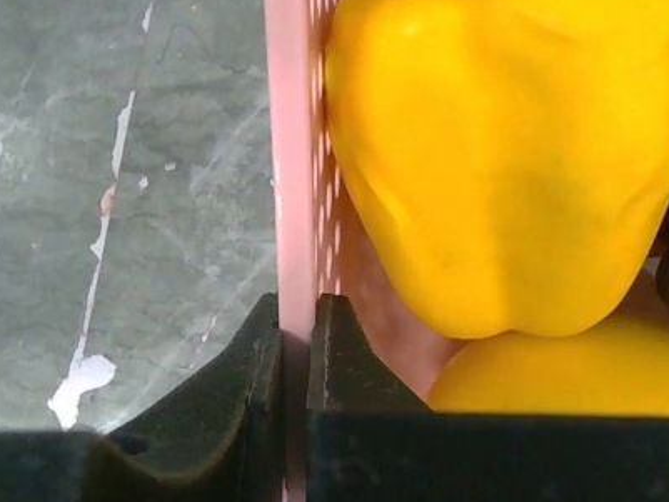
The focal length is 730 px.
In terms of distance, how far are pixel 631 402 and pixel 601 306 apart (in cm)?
2.5

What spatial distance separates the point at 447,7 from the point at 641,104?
0.037m

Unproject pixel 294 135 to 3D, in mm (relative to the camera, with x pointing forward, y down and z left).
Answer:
(112, -18, 6)

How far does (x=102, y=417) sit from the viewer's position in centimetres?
23.2

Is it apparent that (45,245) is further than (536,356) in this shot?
Yes

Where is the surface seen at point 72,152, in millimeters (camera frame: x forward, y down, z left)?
(199, -27, 73)

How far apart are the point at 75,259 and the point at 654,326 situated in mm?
157

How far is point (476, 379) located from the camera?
0.529ft

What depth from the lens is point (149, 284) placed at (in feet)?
0.699

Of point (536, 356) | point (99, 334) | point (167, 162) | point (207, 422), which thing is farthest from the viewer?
point (99, 334)

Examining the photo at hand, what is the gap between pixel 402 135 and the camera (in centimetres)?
12.9

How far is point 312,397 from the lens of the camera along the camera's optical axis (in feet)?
0.307

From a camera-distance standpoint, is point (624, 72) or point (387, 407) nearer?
point (387, 407)

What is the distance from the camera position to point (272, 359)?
0.106m

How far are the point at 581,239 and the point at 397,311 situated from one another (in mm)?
67

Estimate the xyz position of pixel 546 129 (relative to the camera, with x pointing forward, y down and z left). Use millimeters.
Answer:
(125, -21, -37)

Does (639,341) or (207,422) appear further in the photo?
(639,341)

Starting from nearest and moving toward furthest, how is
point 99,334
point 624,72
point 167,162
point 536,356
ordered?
point 624,72, point 536,356, point 167,162, point 99,334

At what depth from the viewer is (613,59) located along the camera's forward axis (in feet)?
0.387

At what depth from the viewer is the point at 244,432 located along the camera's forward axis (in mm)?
80

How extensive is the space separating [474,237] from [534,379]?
3.9 centimetres

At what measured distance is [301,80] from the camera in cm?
11.0

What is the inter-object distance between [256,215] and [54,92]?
0.209ft
